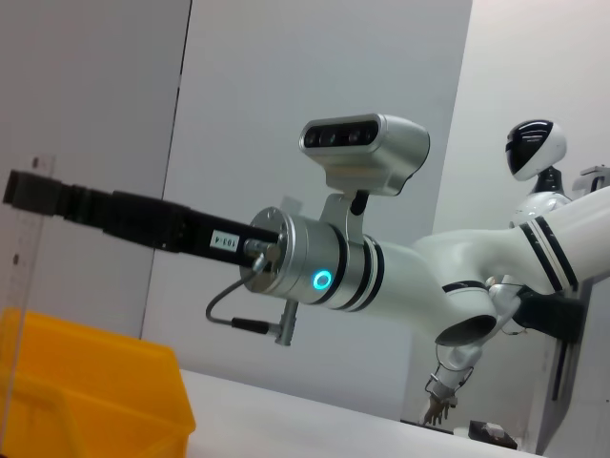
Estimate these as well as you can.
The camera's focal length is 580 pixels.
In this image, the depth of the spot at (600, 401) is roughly 1.85m.
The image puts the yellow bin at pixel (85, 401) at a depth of 0.53m.
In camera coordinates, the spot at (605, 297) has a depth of 1.84m.
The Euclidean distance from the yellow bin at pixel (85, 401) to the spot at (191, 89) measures 0.49m.
